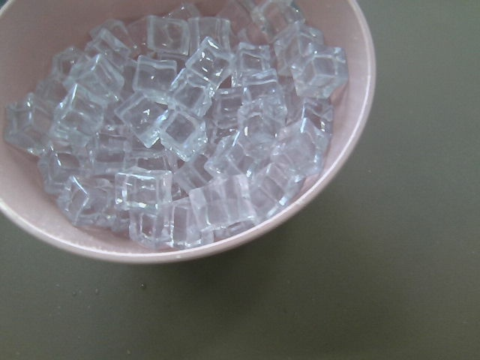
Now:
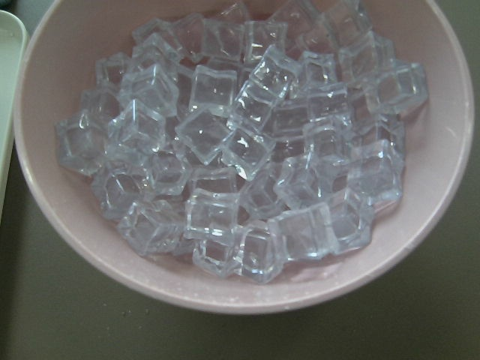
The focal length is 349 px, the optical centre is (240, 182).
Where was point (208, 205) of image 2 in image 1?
[140, 181]
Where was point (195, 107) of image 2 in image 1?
[136, 94]
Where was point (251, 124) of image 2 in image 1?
[187, 108]
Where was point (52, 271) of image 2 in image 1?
[12, 253]
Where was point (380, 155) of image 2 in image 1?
[300, 132]
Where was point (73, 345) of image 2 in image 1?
[24, 322]
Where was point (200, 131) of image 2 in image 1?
[141, 116]
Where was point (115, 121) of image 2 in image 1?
[61, 105]
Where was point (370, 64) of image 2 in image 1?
[298, 52]
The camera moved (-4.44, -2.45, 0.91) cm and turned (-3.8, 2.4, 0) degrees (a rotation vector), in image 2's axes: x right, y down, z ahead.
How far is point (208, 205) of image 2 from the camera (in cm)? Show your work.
Same point in image 1: (140, 181)
Lens distortion: small
Without the rotation = (140, 181) rotated by (3.8, -2.4, 0) degrees = (124, 158)
Parallax in x = 124 - 208 = -84 px
Pixels from centre = 124 - 240 = -116 px
Depth = (focal length · move right - pixels from centre · move ahead) / parallax = (349 · (-4.44) - (-116) · 0.91) / (-84) = (-1549.56 - (-105.56)) / (-84) = -1444 / (-84) = 17.2 cm
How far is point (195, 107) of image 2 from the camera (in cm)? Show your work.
Same point in image 1: (136, 94)
Lens distortion: small
Without the rotation = (136, 94) rotated by (3.8, -2.4, 0) degrees = (118, 68)
Parallax in x = 118 - 195 = -77 px
Pixels from centre = 118 - 240 = -122 px
Depth = (focal length · move right - pixels from centre · move ahead) / parallax = (349 · (-4.44) - (-122) · 0.91) / (-77) = (-1549.56 - (-111.02)) / (-77) = -1438.54 / (-77) = 18.7 cm
